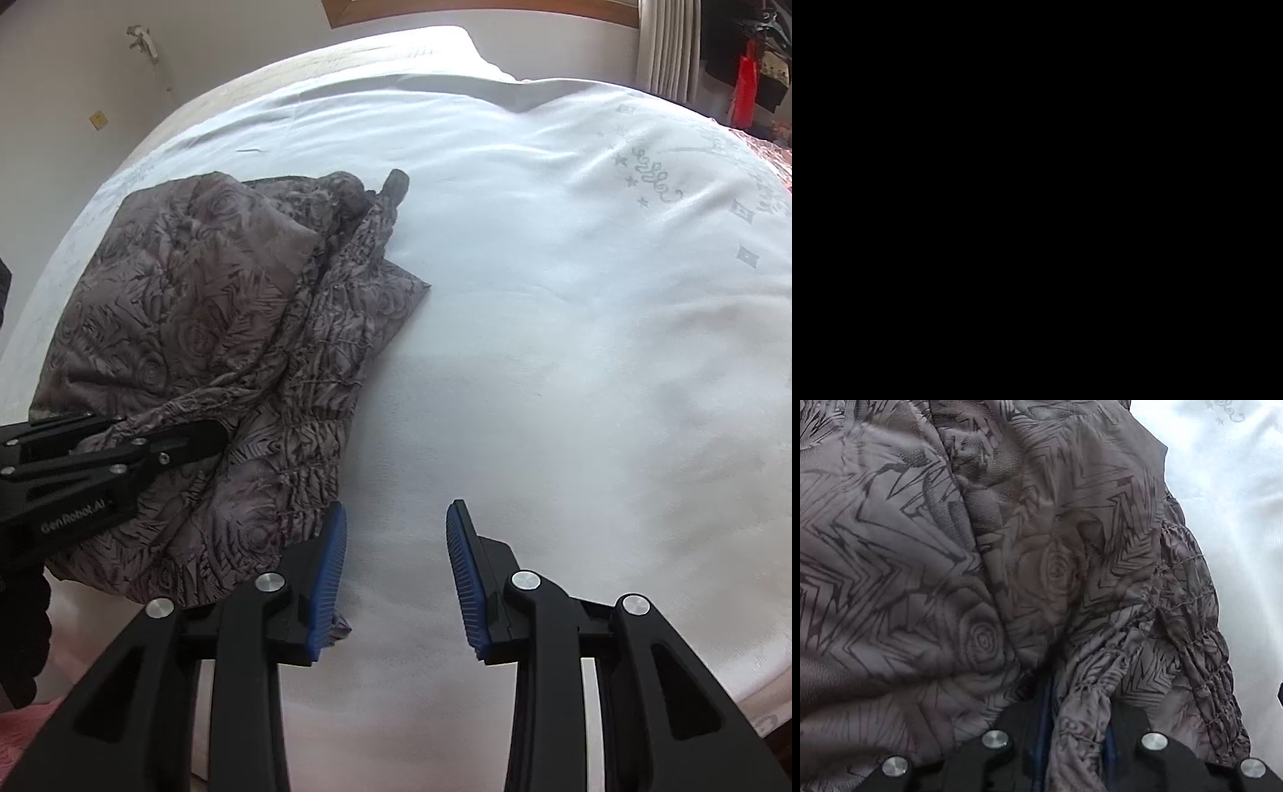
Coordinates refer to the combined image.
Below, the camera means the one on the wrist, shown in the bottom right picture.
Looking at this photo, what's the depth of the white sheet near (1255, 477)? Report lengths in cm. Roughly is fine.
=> 28cm
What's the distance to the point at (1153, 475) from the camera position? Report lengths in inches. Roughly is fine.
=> 5in
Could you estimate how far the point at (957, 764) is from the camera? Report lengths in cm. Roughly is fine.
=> 7cm
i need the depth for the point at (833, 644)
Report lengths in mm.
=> 62mm
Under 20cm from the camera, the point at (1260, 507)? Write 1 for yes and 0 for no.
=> 0
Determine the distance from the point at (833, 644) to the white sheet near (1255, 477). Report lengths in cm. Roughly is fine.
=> 37cm
